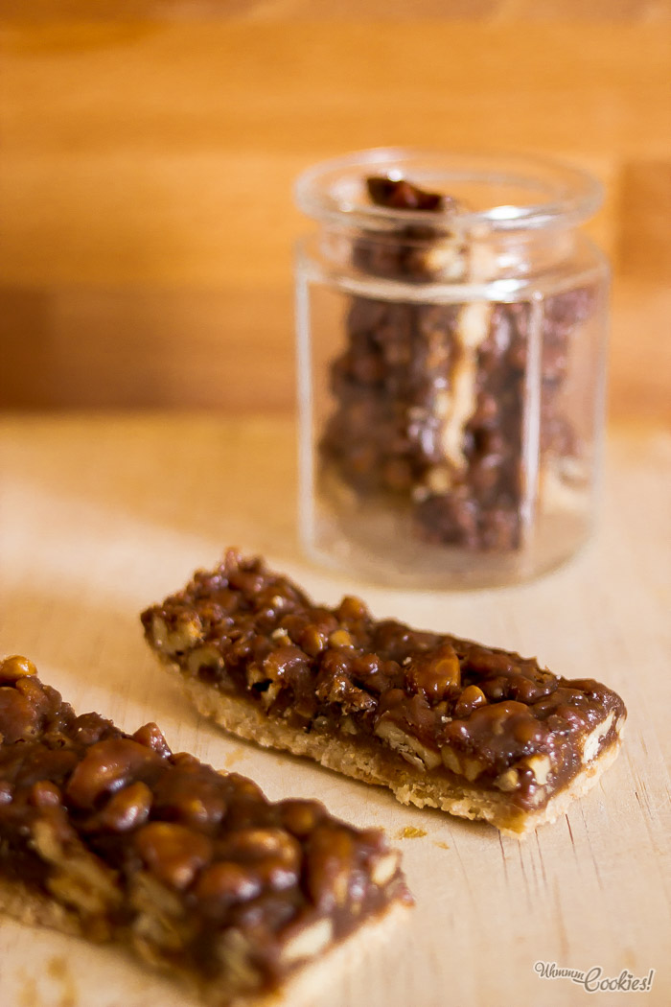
Work out how far the rectangular nut bar located at (387, 699) is from the jar lid rim located at (451, 175).
I get 16.5 centimeters.
Work out how far the glass jar located at (450, 365) is from the point at (136, 79).
I get 15.1 centimeters.
Work out how far the point at (138, 105) is from the point at (399, 213).
I get 13.9 centimeters.
Need depth of the jar lid rim located at (451, 175) from the camera.
Estimated at 45.0 centimeters.
How far from the camera would you say the rectangular nut bar located at (387, 699) is?
Looks like 34.0 centimeters.
Work out how far the glass jar located at (450, 365) is from the camera's viewpoint.
That's 40.6 centimeters.
